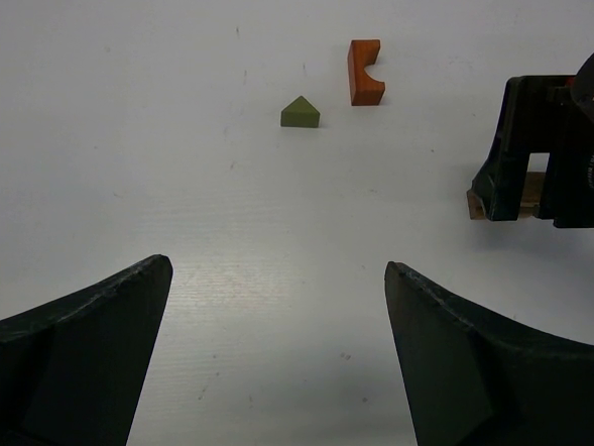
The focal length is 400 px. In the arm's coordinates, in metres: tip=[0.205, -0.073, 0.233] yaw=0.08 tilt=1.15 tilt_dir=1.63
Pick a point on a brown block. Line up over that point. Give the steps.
Brown block: pixel (366, 91)
Spot straight below the gripper: (274, 306)
Offset right in the picture ≈ 0.088 m
Offset up in the picture ≈ 0.208 m
Picture right, in the arm's axes = (cos(yaw), sin(yaw)) = (cos(0.08), sin(0.08)) = (0.997, 0.080)
Picture up, in the arm's axes = (-sin(yaw), cos(yaw)) = (-0.080, 0.997)
Move = offset right × picture right + offset up × picture up = 0.088 × (0.997, 0.080) + 0.208 × (-0.080, 0.997) = (0.071, 0.214) m
Goal = tip + move = (0.205, -0.073) + (0.071, 0.214) = (0.276, 0.141) m
Distance to move = √(0.071² + 0.214²) = 0.225 m
Lined up before the move (within 0.02 m)? 0.225 ≥ 0.02, so no
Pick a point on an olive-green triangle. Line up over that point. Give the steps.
Olive-green triangle: pixel (299, 114)
Spot straight below the gripper: (274, 306)
Offset right in the picture ≈ 0.021 m
Offset up in the picture ≈ 0.182 m
Picture right, in the arm's axes = (cos(yaw), sin(yaw)) = (cos(0.08), sin(0.08)) = (0.997, 0.080)
Picture up, in the arm's axes = (-sin(yaw), cos(yaw)) = (-0.080, 0.997)
Move = offset right × picture right + offset up × picture up = 0.021 × (0.997, 0.080) + 0.182 × (-0.080, 0.997) = (0.006, 0.183) m
Goal = tip + move = (0.205, -0.073) + (0.006, 0.183) = (0.211, 0.110) m
Distance to move = √(0.006² + 0.183²) = 0.183 m
Lined up before the move (within 0.02 m)? 0.183 ≥ 0.02, so no
